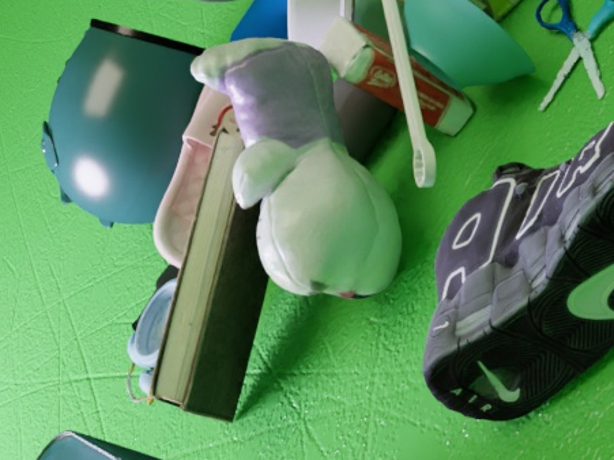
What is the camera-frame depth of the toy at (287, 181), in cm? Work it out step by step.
Opposite edges: (257, 38), (346, 297)
True span across the view ≈ 20.4 cm
Span in pixels = √((346 - 257)² + (297 - 38)²) = 274 px
Focal length ≈ 1250 px
Distance = focal length × true span / span in pixels = 1250 × 20.4 / 274 = 93.1 cm
